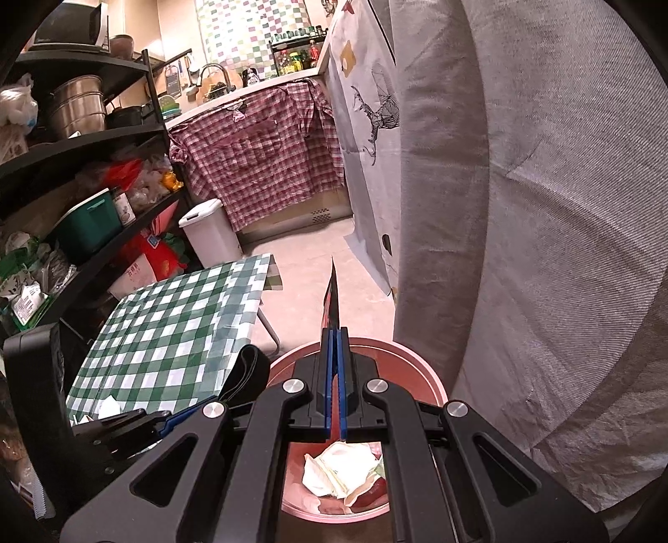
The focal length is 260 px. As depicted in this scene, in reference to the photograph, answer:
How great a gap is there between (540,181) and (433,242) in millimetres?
168

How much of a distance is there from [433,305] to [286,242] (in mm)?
1096

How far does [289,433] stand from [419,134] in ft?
0.919

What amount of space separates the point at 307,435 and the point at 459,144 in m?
0.258

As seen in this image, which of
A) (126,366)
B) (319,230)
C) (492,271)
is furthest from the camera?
(319,230)

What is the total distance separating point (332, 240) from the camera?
1.246 metres

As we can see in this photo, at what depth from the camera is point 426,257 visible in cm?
31.2

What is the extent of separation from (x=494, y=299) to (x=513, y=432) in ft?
0.480

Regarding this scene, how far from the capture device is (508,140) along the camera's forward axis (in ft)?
0.491

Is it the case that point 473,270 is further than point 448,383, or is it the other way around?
point 448,383

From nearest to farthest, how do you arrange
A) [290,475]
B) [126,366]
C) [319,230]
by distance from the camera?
[290,475]
[126,366]
[319,230]

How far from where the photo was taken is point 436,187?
25.4 cm

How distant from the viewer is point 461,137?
19.8 centimetres

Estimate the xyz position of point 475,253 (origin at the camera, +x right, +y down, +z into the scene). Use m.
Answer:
(0.157, -0.023, 0.252)

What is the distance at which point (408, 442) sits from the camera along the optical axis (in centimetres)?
5.3

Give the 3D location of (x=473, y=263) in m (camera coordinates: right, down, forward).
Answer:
(0.158, -0.012, 0.261)

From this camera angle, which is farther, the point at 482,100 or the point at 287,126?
the point at 287,126

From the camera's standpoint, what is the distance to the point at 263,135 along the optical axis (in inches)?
41.64

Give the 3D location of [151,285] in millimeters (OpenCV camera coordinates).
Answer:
(-503, 31, 578)

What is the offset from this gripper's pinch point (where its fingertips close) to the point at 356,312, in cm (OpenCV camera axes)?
(7.1, 8.5, 67.6)

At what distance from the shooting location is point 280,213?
1.316 m

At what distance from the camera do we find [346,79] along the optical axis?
450mm

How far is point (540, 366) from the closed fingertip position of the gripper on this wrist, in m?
0.171

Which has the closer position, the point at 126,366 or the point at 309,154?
the point at 126,366

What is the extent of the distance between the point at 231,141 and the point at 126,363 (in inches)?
42.21

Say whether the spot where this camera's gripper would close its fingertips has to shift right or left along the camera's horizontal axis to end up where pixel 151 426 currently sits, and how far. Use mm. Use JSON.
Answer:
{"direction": "left", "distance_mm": 129}

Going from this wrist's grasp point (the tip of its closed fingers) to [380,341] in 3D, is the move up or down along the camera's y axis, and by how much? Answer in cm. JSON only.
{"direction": "down", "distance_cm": 5.4}
